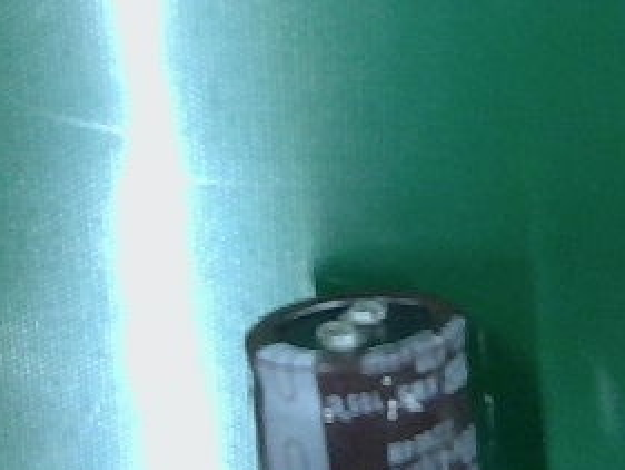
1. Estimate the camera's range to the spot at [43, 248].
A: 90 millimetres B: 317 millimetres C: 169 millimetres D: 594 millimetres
C
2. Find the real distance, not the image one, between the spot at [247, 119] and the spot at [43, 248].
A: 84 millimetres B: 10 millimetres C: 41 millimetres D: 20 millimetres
C
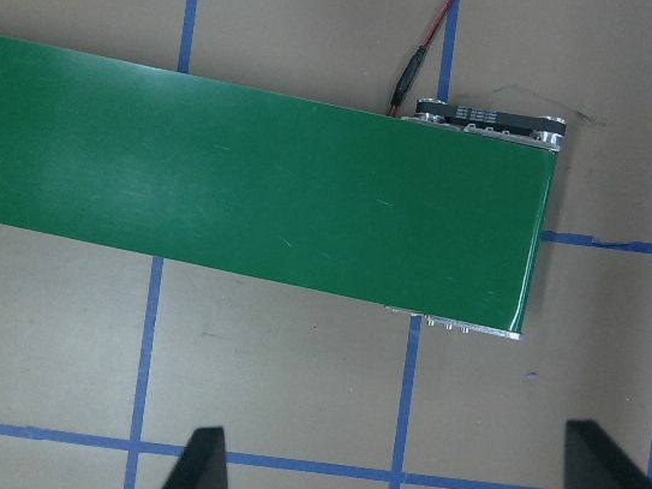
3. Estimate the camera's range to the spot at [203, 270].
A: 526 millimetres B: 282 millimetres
A
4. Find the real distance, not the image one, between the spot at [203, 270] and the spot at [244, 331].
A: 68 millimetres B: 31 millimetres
A
